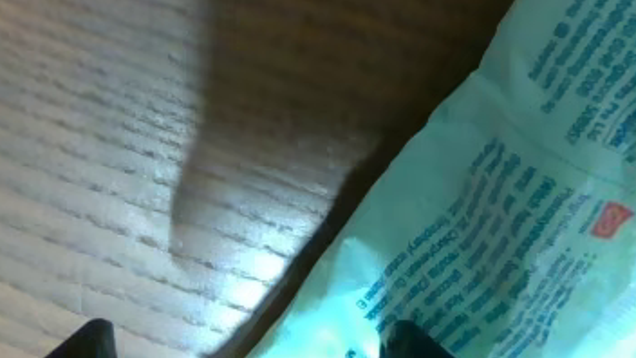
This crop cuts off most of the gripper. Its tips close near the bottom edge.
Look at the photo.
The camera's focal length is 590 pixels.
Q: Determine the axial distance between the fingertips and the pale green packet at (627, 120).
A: 0.009 m
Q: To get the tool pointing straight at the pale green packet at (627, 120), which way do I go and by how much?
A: right 0.058 m, then up 0.037 m
